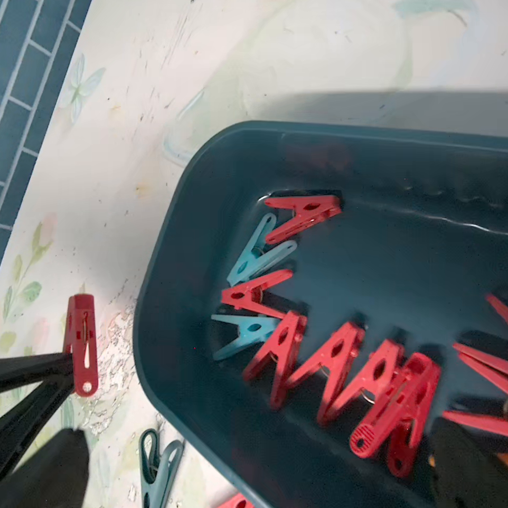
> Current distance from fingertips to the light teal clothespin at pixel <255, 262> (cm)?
That's about 16 cm.
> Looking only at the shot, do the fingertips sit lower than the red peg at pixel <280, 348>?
Yes.
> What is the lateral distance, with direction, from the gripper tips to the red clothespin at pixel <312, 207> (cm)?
4 cm right or so.
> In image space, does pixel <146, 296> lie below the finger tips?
No.
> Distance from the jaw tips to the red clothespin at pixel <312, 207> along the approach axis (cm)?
About 16 cm.
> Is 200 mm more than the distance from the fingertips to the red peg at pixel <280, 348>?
yes
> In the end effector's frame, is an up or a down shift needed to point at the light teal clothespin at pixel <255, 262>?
Move down.
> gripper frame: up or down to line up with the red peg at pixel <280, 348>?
Move the gripper down.
